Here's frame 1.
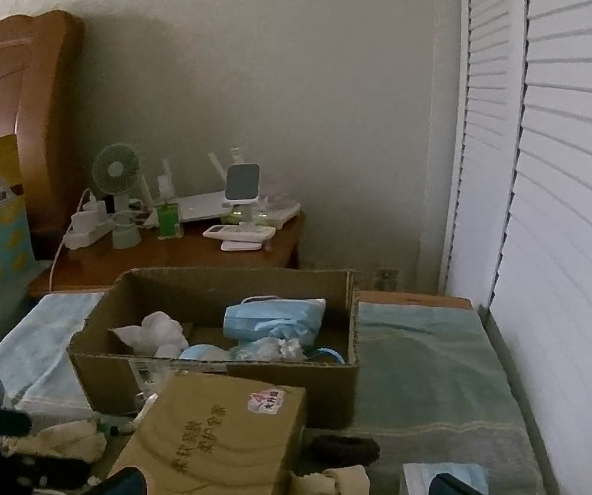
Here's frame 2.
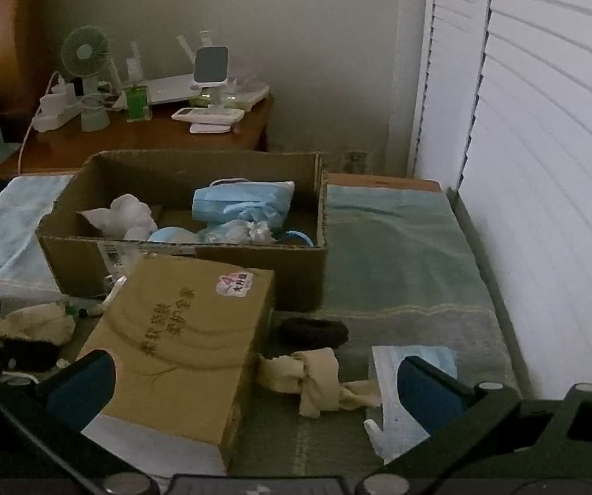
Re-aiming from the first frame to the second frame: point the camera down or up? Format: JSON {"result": "down"}
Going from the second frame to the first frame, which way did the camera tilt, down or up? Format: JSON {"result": "up"}
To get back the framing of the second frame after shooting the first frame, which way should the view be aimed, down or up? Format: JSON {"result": "down"}
